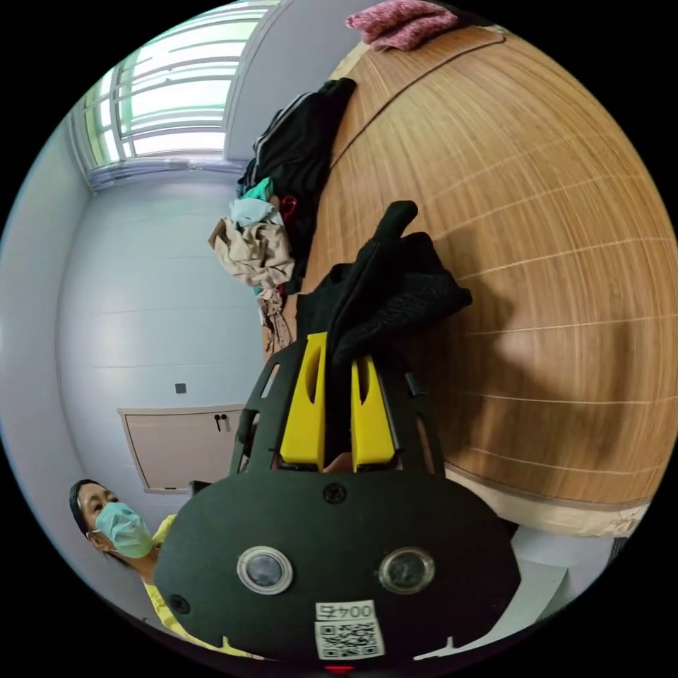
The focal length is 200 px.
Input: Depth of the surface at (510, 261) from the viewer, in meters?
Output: 0.155
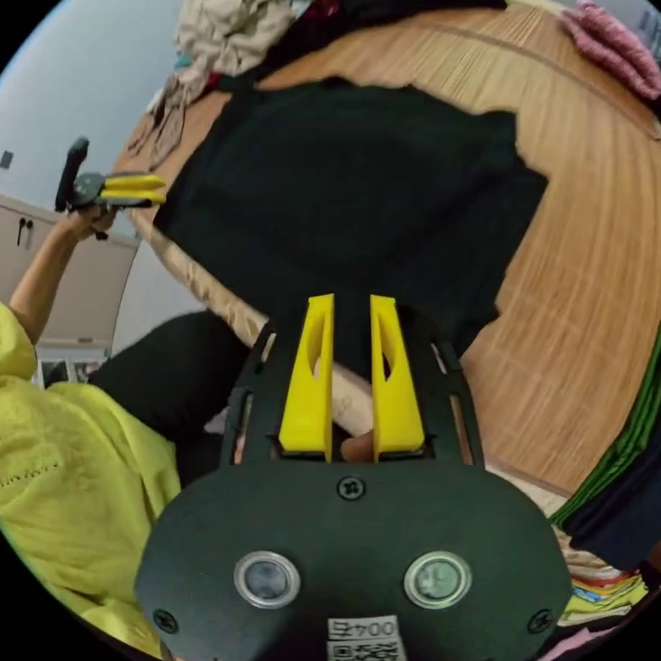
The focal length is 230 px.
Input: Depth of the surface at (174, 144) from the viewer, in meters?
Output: 0.481
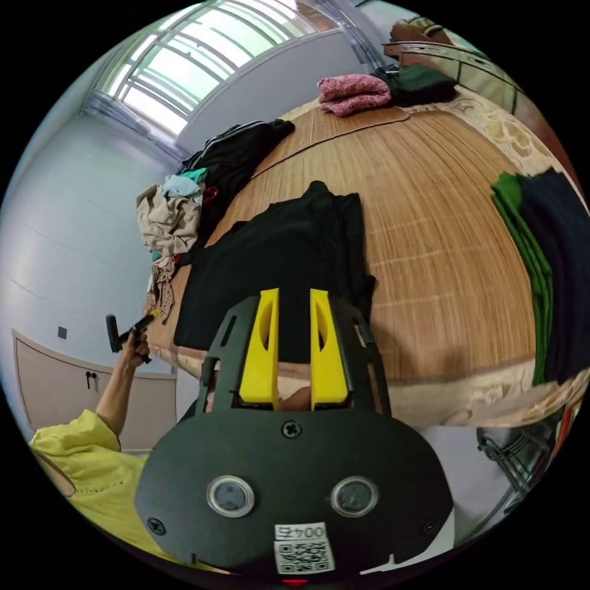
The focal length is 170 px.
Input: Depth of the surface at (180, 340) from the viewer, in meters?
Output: 0.499
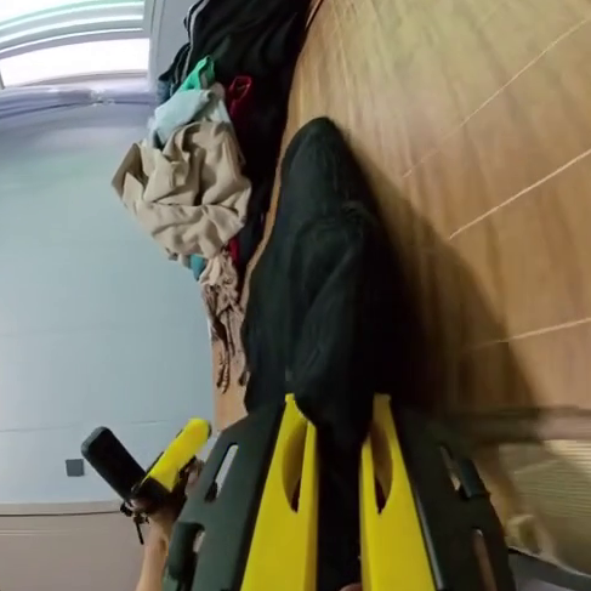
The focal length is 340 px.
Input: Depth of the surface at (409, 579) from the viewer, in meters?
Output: 0.046
